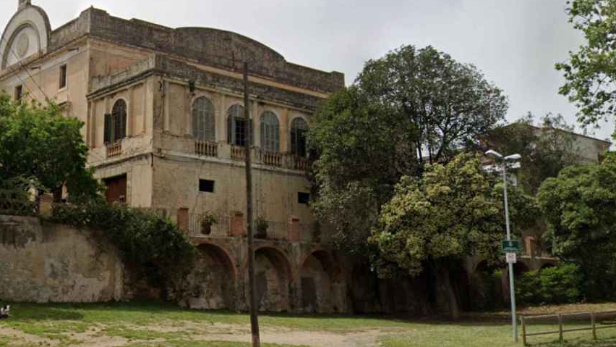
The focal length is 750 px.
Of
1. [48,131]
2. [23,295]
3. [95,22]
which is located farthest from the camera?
[95,22]

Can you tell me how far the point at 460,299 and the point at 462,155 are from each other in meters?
11.3

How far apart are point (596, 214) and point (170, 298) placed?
17590 millimetres

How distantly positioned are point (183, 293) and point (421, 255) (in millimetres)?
10046

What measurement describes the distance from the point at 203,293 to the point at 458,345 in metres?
12.3

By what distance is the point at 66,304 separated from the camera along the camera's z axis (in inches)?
1048

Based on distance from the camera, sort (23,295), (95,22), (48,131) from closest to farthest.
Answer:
1. (23,295)
2. (48,131)
3. (95,22)

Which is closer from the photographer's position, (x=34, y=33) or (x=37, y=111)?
(x=37, y=111)

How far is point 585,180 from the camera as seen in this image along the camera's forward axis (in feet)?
105

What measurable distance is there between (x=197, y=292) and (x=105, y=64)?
1359 centimetres

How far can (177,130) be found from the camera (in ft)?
114

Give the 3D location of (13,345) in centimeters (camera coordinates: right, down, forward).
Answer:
(-719, 420, 1839)

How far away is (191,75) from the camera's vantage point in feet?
117

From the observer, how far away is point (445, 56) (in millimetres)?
37418

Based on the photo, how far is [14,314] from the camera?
902 inches

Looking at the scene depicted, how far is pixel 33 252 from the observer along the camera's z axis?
1052 inches

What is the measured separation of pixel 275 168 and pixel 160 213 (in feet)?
31.1

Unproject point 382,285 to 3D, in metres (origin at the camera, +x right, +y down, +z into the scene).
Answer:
(3.93, 5.89, 39.79)

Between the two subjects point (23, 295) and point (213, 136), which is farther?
point (213, 136)

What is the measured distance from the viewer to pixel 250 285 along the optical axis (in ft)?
66.7

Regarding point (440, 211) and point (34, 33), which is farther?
point (34, 33)

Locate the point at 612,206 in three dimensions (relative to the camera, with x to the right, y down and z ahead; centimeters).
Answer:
(1244, 133, 3101)

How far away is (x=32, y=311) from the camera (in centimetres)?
2391
